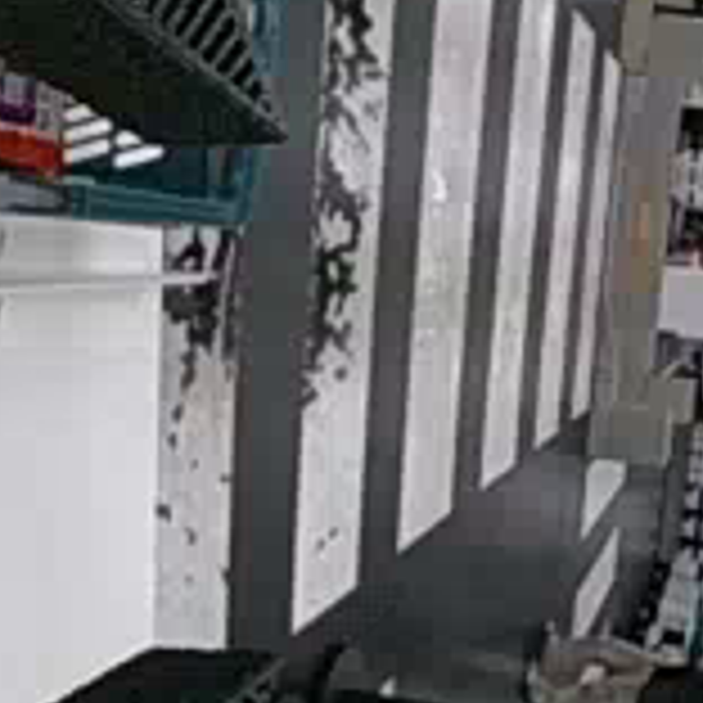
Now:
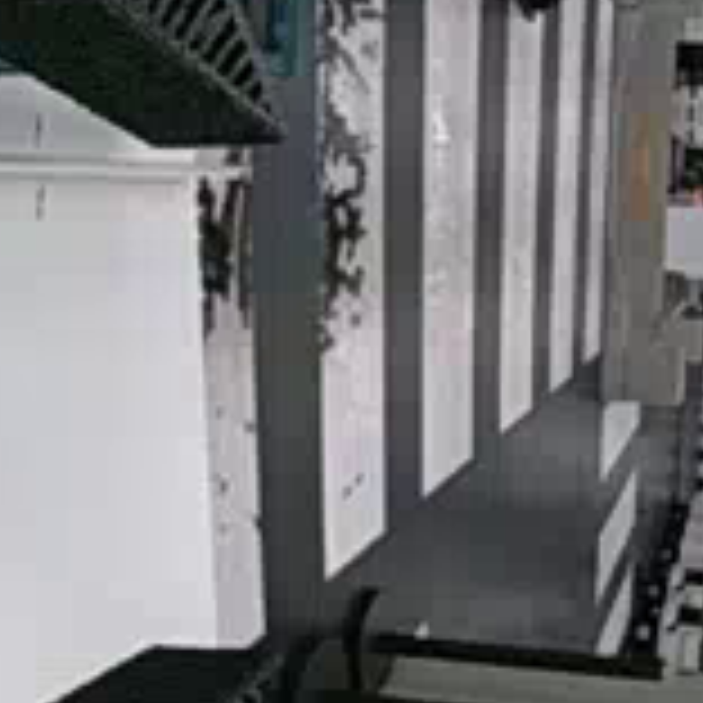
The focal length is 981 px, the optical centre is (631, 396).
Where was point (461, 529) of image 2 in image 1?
[435, 584]
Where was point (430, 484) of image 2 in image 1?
[406, 539]
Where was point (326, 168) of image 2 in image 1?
[321, 224]
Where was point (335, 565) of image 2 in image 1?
[302, 619]
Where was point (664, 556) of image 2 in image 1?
[642, 615]
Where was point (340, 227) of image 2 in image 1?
[331, 282]
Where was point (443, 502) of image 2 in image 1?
[418, 557]
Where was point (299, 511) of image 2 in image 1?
[270, 564]
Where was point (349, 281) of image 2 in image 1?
[336, 335]
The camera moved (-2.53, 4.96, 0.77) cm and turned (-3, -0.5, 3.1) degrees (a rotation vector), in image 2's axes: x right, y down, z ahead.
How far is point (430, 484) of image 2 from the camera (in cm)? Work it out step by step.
In image 1: (406, 539)
Lens distortion: small
With the camera's turn undone = (406, 539) rotated by (3, 0.5, -3.1) degrees = (423, 498)
Disparity in y = 498 - 484 = 14 px
Pixels from centre = 498 - 396 = 102 px
Depth = (focal length * move down - pixels from centre * move ahead) / disparity = (981 * 4.96 - 102 * 0.77) / 14 = (4865.76 - 78.54) / 14 = 4787.22 / 14 = 341.9 cm
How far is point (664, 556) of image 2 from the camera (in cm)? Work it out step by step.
In image 1: (642, 615)
Lens distortion: small
With the camera's turn undone = (642, 615) rotated by (3, 0.5, -3.1) degrees = (661, 561)
Disparity in y = 561 - 556 = 5 px, too small to triangulate
Depth by eye: about 1089.4 cm
